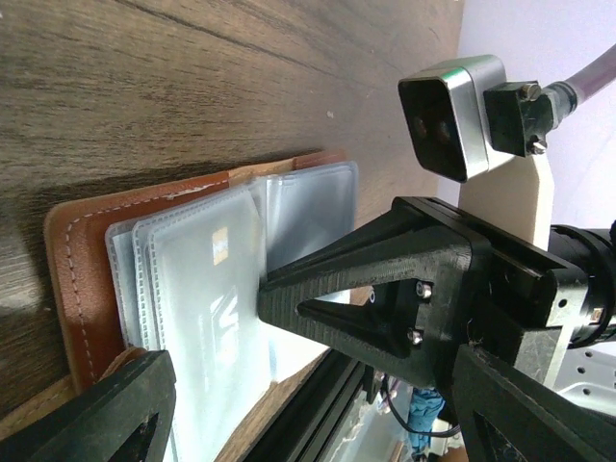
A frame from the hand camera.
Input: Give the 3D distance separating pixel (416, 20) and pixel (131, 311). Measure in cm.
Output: ~34.3 cm
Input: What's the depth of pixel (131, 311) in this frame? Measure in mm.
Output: ~92 mm
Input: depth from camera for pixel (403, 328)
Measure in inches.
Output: ~6.1 in
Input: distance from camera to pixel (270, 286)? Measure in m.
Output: ~0.147 m
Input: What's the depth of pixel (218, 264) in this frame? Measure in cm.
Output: ~11.7 cm
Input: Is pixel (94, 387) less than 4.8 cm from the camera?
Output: no
